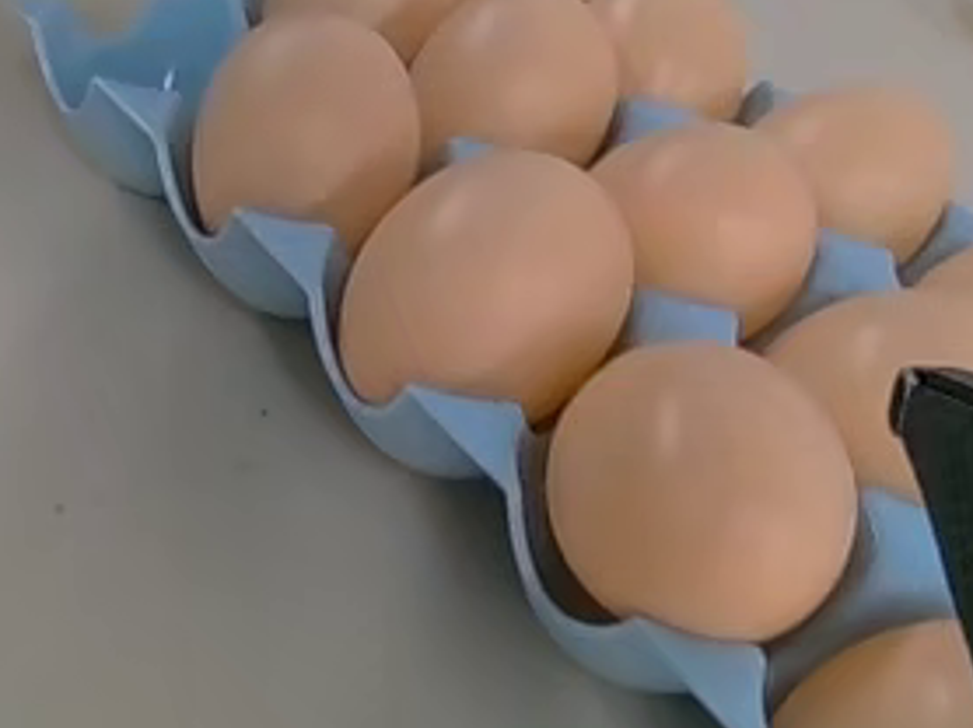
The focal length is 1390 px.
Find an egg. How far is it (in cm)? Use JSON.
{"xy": [698, 470], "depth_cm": 18.7}
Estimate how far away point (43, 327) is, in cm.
24.7
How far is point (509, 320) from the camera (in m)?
0.21
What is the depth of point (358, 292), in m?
0.22
